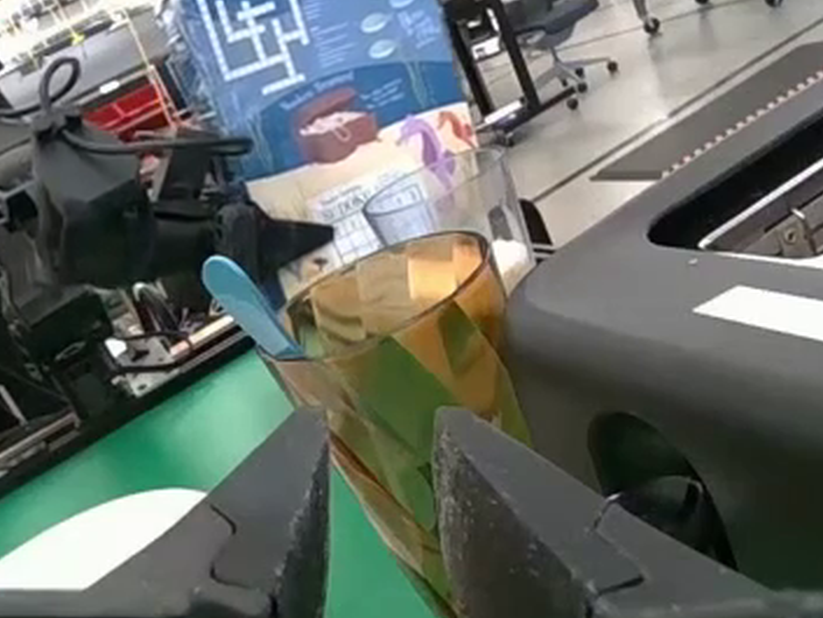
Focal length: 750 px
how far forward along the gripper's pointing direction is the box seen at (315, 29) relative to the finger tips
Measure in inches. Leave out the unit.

17.5

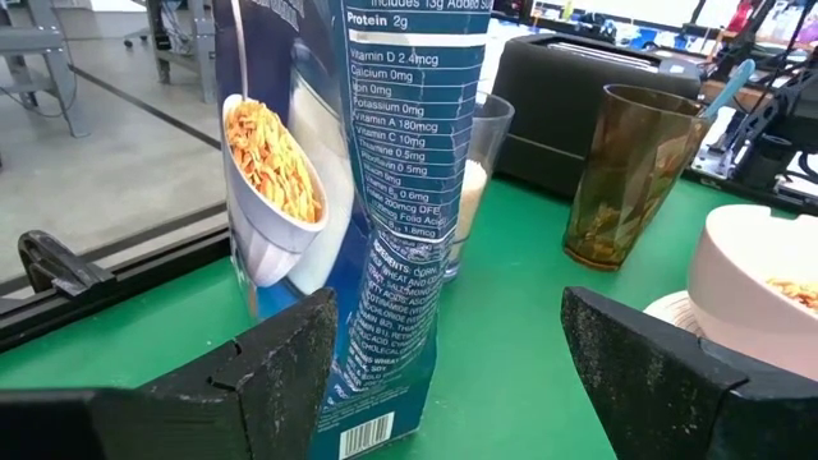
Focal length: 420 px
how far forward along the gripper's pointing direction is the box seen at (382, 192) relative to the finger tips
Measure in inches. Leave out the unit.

1.2

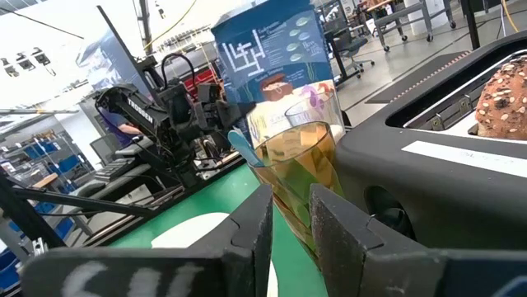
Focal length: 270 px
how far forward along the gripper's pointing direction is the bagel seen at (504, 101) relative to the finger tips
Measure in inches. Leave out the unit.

2.5

